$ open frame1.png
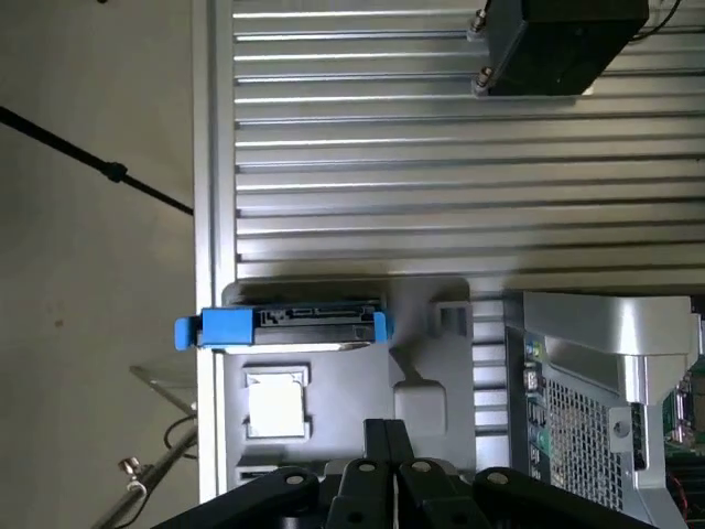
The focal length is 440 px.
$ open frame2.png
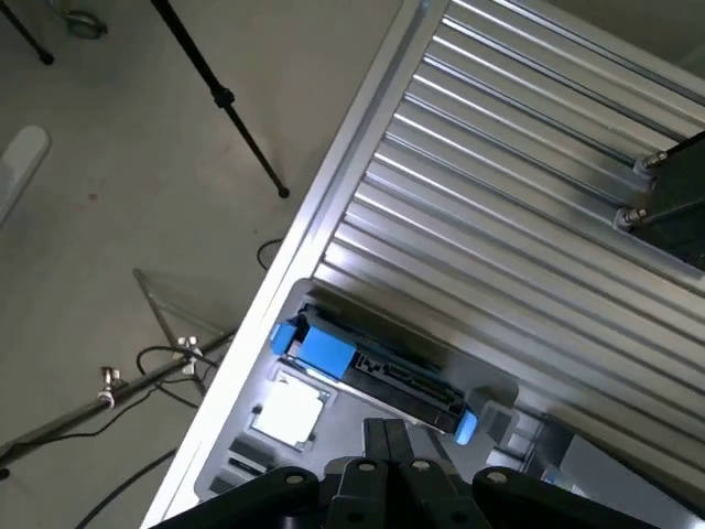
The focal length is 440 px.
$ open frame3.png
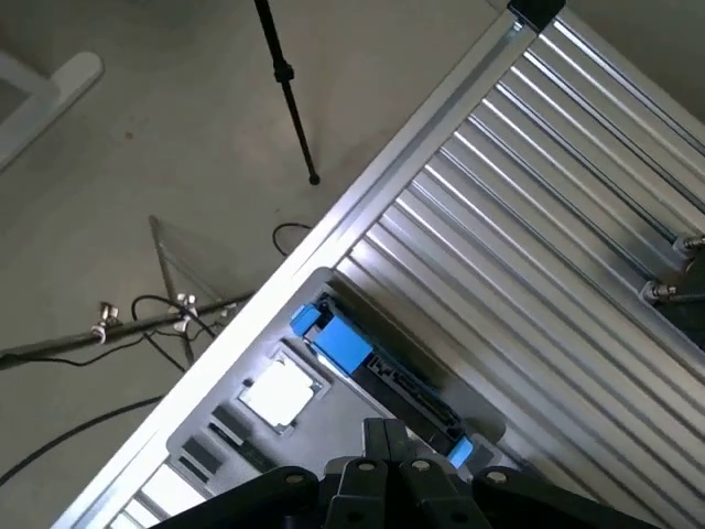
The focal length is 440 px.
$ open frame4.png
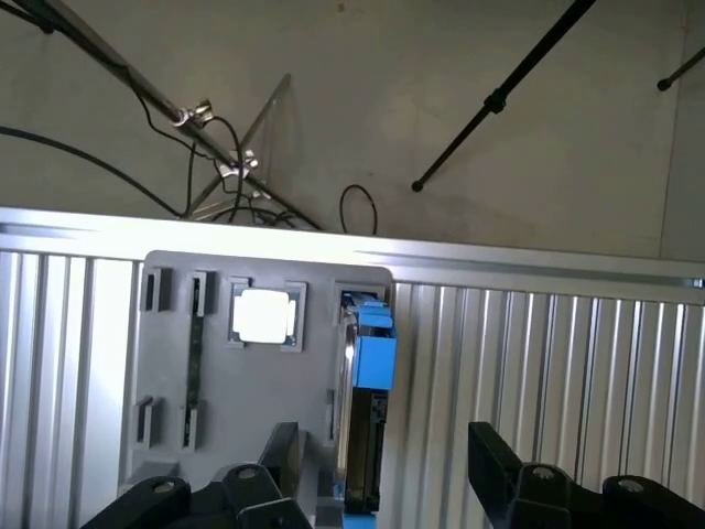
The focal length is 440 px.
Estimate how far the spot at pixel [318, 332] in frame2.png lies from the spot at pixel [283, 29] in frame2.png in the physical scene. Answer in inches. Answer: About 49.8 inches apart.
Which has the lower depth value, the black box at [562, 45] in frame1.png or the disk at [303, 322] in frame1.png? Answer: The disk, by the look of it.
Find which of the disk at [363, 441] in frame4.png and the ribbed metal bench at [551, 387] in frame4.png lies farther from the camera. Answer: Farther: the ribbed metal bench
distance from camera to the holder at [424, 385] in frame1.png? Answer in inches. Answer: Close to 9.5 inches.
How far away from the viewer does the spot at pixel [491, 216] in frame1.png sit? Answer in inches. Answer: Estimated at 15.3 inches.
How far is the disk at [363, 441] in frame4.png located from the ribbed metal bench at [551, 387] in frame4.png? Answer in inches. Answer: 9.2 inches
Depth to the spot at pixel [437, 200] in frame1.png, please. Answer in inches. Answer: Approximately 15.3 inches.
